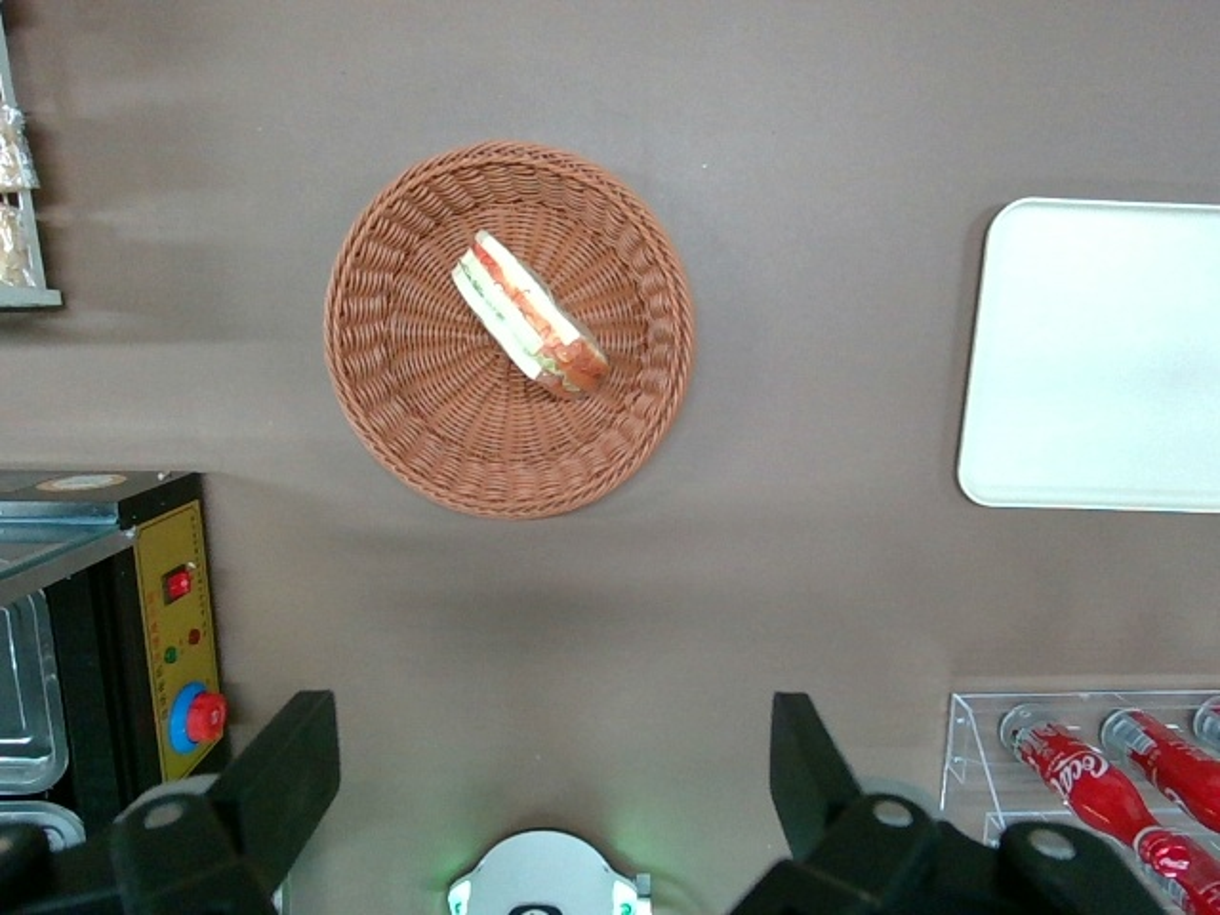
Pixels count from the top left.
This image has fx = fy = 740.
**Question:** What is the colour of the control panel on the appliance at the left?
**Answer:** The control panel is yellow.

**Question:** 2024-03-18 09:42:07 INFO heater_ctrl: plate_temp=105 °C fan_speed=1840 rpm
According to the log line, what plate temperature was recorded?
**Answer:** 105 °C

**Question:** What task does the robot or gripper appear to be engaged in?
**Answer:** It appears to be engaged in a pick-and-place task involving food, although nothing is held at this moment.

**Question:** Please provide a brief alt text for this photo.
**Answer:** A sandwich lies in a round wicker basket on a grey surface, with a tray, bottles and a small appliance nearby.

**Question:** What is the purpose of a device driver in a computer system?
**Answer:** A device driver allows the operating system to communicate with and control a particular hardware device.

**Question:** Estimate depth: the round wicker basket at (389, 410). (Unit: cm) No need to be exact. Return JSON.
**Answer:** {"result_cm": 62}

